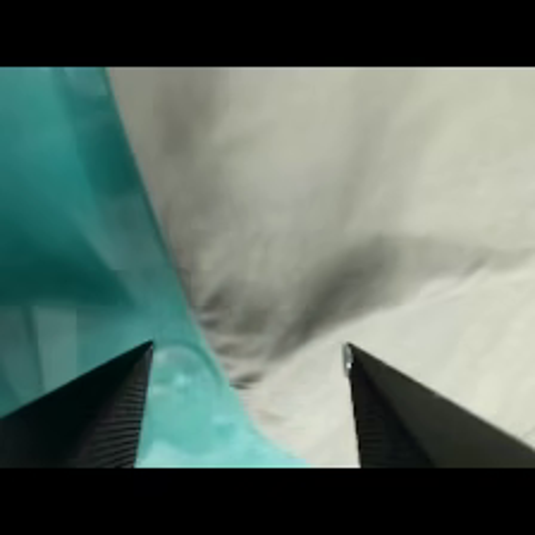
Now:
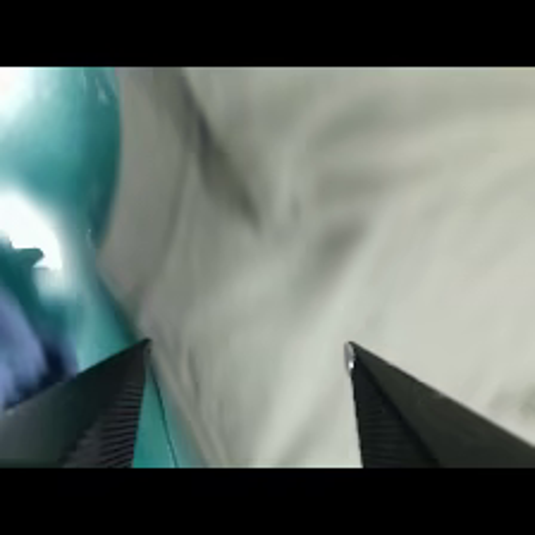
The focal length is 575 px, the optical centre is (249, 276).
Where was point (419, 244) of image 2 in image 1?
out of view
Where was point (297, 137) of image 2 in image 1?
out of view
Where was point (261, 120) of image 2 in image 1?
out of view
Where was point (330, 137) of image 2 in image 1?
out of view
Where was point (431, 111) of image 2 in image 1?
out of view
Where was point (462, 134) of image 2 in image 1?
out of view
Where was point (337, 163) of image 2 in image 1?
out of view
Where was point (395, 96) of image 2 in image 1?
out of view
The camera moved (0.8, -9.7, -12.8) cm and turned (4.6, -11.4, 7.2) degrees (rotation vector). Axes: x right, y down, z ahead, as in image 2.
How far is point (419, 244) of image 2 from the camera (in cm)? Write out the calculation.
Match in image 1: out of view, so can't triangulate
Estimated depth ≈ 29.6 cm
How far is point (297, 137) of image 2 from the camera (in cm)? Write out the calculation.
Match in image 1: out of view, so can't triangulate
Estimated depth ≈ 25.4 cm
